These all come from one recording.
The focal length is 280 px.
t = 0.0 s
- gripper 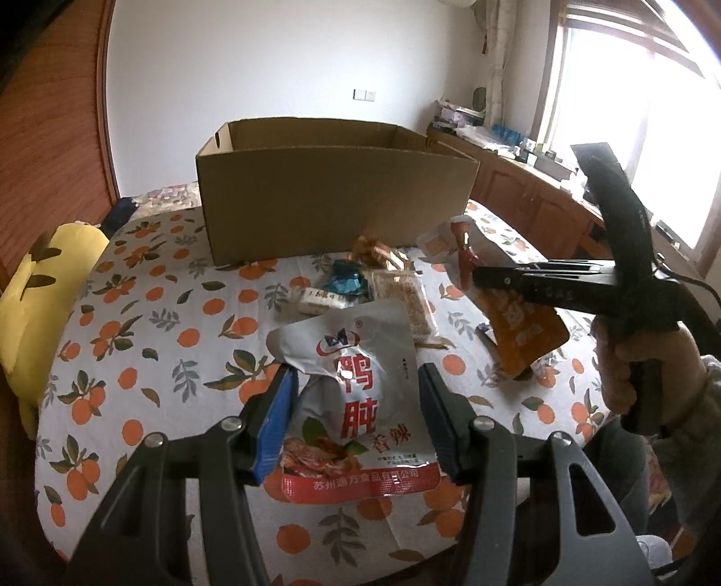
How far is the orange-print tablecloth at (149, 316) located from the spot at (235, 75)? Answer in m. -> 1.899
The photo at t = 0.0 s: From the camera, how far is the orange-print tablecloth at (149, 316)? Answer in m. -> 0.204
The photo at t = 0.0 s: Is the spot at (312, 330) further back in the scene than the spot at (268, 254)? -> Nope
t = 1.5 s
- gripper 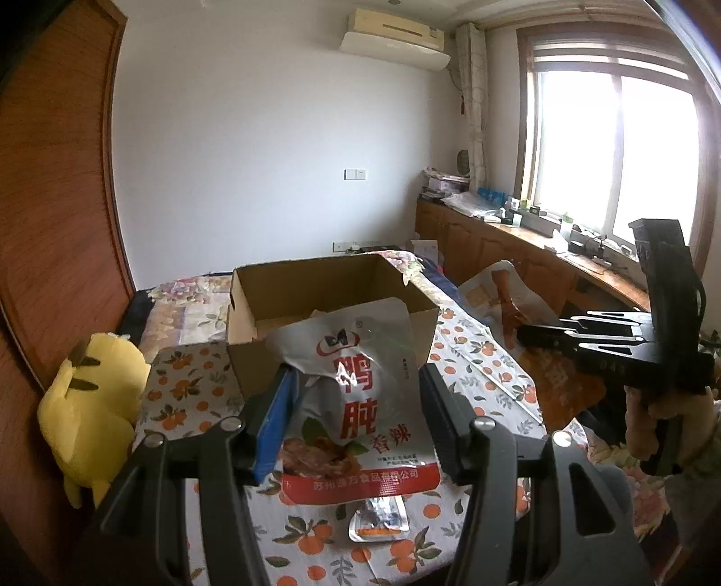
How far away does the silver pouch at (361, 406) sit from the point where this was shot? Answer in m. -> 0.107
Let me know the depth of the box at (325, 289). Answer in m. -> 0.576
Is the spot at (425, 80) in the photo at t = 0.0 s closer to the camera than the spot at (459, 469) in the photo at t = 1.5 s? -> Nope
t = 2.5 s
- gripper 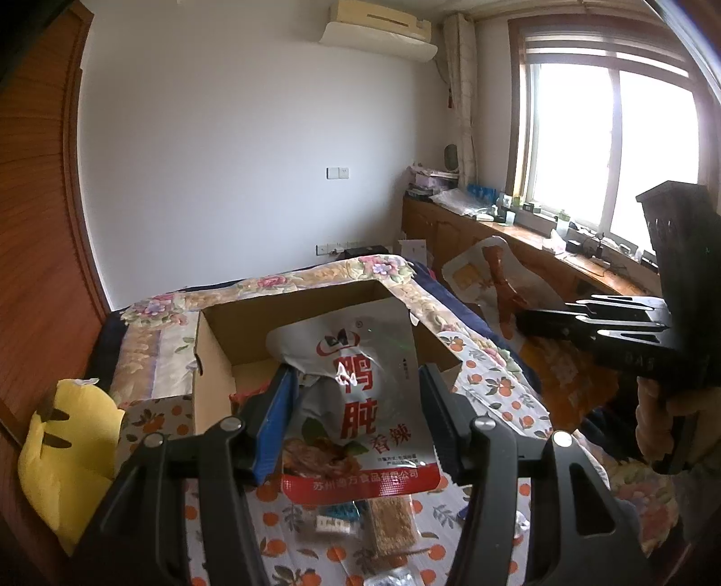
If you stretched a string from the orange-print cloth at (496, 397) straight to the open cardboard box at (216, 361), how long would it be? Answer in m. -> 0.450
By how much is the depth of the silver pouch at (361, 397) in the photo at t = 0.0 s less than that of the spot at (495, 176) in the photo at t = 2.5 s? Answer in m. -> 1.608
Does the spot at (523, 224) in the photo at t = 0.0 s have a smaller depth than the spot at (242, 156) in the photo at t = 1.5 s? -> Yep
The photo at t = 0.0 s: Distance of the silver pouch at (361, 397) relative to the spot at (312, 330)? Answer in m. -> 0.036
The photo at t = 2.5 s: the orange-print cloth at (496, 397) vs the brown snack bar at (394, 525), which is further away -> orange-print cloth
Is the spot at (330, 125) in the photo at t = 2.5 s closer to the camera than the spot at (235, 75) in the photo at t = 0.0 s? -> Nope
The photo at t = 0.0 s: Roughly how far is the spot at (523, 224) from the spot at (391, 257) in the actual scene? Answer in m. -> 1.450
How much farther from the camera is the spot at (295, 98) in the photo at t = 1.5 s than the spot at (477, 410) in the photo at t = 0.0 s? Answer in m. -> 1.377
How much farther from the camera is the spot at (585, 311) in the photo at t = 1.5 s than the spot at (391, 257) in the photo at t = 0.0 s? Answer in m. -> 0.754
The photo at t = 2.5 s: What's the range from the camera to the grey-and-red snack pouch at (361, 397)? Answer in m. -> 0.106
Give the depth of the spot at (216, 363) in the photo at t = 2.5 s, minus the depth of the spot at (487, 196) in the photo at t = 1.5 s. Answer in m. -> -1.492
